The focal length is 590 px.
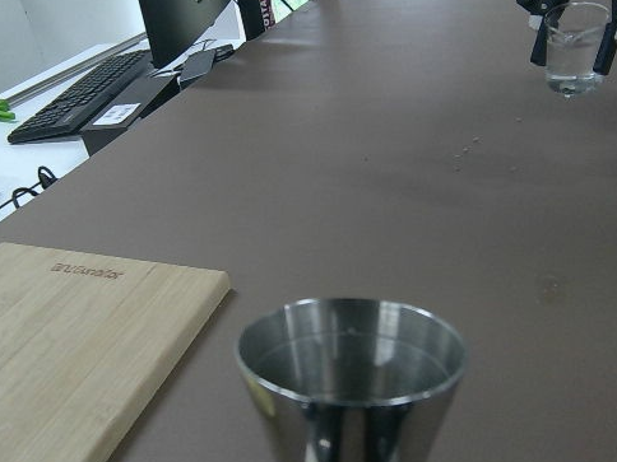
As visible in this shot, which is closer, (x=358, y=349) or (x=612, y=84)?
(x=358, y=349)

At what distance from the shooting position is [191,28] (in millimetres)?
994

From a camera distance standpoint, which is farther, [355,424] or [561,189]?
[561,189]

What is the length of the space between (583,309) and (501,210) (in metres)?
0.13

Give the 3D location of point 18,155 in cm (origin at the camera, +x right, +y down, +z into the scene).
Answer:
(-50.8, -13.2, 103.4)

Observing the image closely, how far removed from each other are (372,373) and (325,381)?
11 mm

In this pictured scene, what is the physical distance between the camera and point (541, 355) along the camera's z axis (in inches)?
14.28

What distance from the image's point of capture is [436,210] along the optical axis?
0.52 metres

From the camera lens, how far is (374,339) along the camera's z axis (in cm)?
14.3

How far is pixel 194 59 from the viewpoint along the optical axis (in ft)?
3.94

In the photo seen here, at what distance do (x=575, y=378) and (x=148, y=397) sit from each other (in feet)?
0.85

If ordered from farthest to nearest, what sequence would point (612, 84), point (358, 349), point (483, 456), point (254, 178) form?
point (612, 84) > point (254, 178) > point (483, 456) > point (358, 349)

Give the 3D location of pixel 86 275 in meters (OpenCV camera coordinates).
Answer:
(-0.179, 0.036, 0.475)

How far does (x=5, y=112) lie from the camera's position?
1206mm

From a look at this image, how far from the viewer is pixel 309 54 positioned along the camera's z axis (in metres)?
0.94

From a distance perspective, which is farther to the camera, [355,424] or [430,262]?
[430,262]

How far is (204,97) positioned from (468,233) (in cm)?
49.5

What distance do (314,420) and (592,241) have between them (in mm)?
406

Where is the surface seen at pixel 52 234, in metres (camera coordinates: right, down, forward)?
(-0.249, 0.004, 0.574)

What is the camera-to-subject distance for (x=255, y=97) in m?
0.81

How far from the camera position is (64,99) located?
3.923 feet

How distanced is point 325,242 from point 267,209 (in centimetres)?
8.6

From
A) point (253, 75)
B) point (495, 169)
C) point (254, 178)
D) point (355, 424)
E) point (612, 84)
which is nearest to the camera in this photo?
point (355, 424)
